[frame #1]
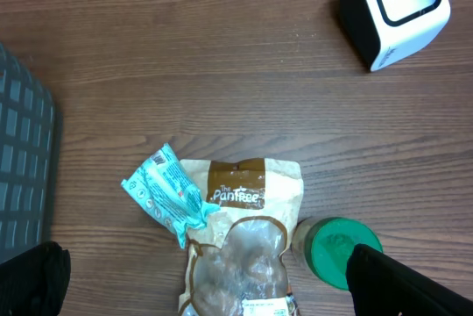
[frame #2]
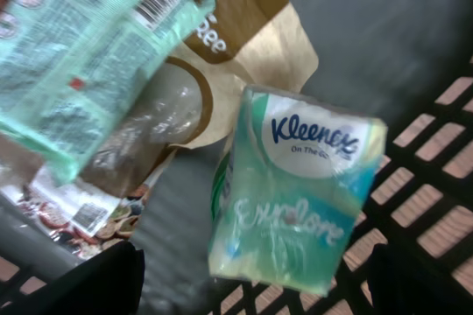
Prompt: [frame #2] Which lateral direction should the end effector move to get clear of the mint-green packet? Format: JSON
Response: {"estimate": "right"}

